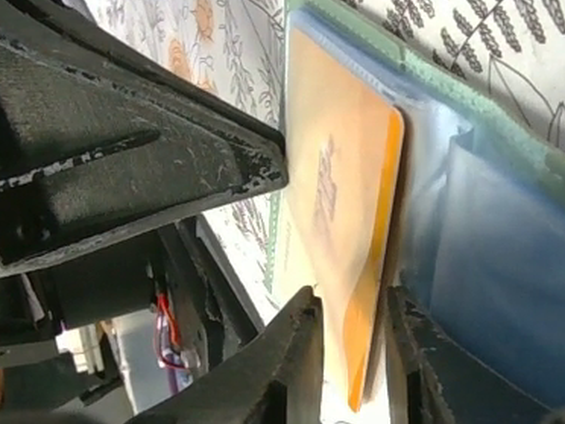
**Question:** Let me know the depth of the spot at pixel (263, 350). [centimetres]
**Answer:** 10.4 cm

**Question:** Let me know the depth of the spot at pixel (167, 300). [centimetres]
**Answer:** 39.1 cm

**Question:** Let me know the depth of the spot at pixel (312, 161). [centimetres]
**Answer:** 16.8 cm

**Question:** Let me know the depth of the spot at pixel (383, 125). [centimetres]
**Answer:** 13.3 cm

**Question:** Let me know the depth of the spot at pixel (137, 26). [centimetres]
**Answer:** 36.3 cm

